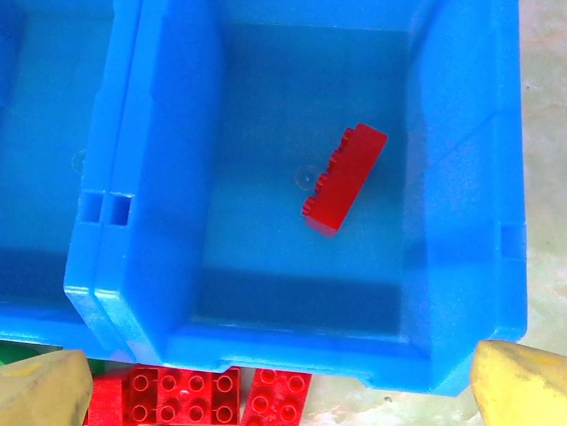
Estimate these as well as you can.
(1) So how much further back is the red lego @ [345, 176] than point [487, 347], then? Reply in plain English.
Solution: Roughly 13.6 centimeters.
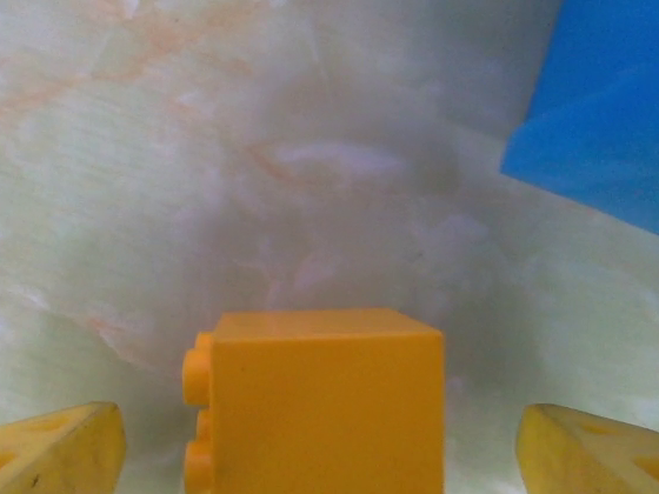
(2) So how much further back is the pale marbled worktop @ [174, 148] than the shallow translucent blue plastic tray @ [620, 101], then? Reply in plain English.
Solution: Roughly 3.9 centimeters.
